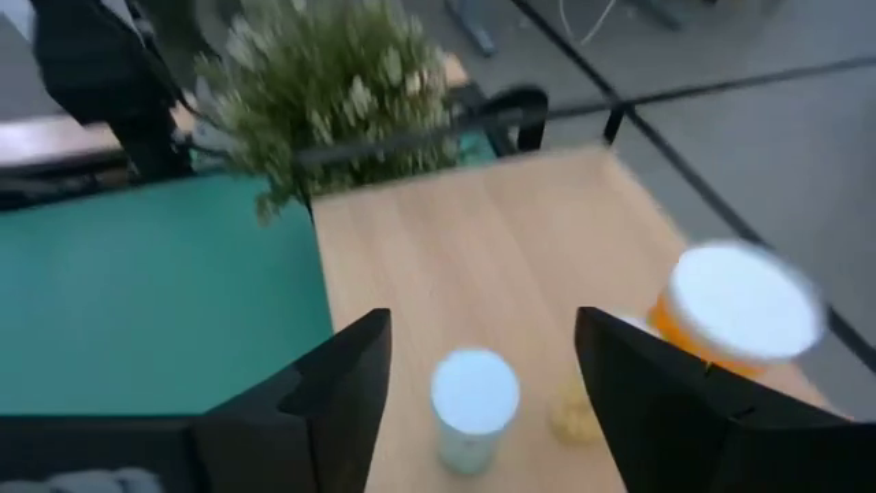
> What depth does the camera see the white cap at (743, 299) at (cm)? Round it. Answer in JSON.
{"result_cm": 15}
> Sideways move to line up with the white cap at (743, 299), please. [cm] Round it. Answer in JSON. Count right as positive.
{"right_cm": 9}
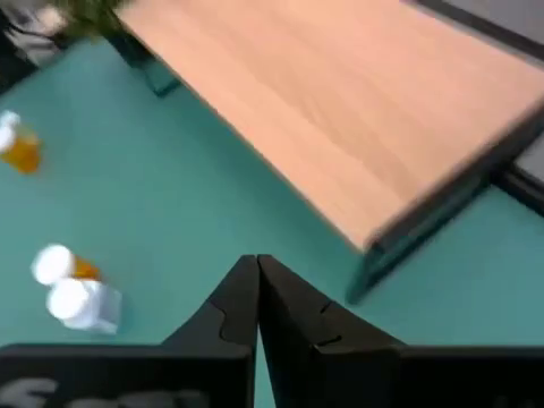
> What depth does the camera see the white cap at (54, 264) at (cm)? Round it. Answer in JSON.
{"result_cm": 39}
> Sideways move to line up with the white cap at (54, 264), please. [cm] Round it. Answer in JSON. Use signs: + is right.
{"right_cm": -18}
